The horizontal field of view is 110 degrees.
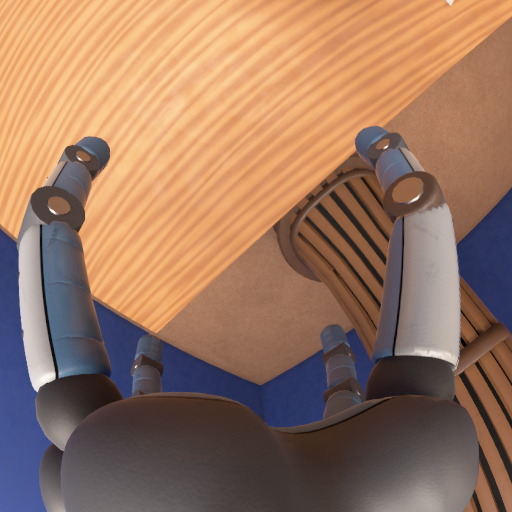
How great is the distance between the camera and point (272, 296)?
61.93 inches

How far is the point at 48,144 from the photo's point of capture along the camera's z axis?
34.8cm

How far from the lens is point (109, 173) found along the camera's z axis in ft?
1.306

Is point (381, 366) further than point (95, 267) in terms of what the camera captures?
No

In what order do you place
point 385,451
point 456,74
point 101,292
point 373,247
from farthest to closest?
point 456,74 → point 373,247 → point 101,292 → point 385,451

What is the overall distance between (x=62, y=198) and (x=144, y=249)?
44.2 centimetres

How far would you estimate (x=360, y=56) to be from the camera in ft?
1.062

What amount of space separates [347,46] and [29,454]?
164.3cm

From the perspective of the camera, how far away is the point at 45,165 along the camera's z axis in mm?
367

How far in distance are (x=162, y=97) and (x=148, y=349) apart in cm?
35.9

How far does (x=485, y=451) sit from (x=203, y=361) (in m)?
1.853

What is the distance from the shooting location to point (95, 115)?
0.340 m

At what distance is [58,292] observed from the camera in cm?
5.3

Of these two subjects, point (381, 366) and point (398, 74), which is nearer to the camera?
point (381, 366)

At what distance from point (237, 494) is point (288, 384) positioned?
85.84 inches

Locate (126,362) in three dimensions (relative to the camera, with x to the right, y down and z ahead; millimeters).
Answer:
(-776, 638, 1377)

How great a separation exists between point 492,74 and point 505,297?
52.15 inches

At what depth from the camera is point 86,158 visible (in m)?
0.097

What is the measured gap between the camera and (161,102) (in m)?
0.347

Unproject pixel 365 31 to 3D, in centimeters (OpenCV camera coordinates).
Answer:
(17.8, -36.5, 29.8)

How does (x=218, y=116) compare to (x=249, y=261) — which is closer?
(x=218, y=116)

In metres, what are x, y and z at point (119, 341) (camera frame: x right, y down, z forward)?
(-0.844, 0.528, 1.438)

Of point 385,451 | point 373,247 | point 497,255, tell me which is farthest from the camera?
point 497,255
